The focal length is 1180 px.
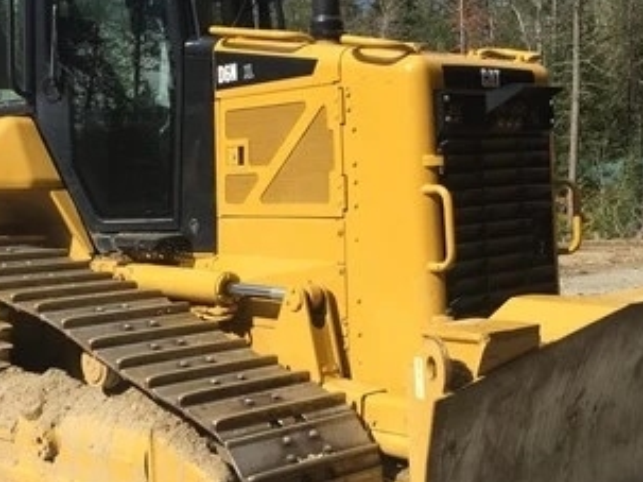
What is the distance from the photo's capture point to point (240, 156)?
198 inches

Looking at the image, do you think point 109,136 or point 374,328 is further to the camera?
point 109,136

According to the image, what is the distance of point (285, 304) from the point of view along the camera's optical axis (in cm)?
467

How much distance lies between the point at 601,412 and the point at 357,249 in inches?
47.6

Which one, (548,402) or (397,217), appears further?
(397,217)

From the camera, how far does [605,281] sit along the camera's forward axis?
14773 mm

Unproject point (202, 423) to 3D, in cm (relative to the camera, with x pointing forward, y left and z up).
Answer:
(395, 40, -61)

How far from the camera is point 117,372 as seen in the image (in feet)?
14.3

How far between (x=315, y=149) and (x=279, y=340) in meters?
0.78

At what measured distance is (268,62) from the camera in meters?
4.86

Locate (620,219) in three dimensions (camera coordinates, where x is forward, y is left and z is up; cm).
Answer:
(2523, -642, 45)

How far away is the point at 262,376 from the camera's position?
439 cm

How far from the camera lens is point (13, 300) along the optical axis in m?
4.90

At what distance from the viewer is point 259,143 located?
4.93m

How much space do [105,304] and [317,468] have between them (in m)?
1.40

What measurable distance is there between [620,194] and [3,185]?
22.0m

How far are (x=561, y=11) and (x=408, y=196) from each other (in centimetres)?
3245

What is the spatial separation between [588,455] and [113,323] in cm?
196

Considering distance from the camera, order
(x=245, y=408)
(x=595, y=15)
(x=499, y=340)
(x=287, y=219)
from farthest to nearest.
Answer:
(x=595, y=15) → (x=287, y=219) → (x=245, y=408) → (x=499, y=340)

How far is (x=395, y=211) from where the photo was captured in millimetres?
4433

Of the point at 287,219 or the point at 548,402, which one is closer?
the point at 548,402

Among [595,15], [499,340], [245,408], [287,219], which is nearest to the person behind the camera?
[499,340]

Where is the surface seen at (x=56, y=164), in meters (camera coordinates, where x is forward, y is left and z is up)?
(5.51, 1.22, 0.35)
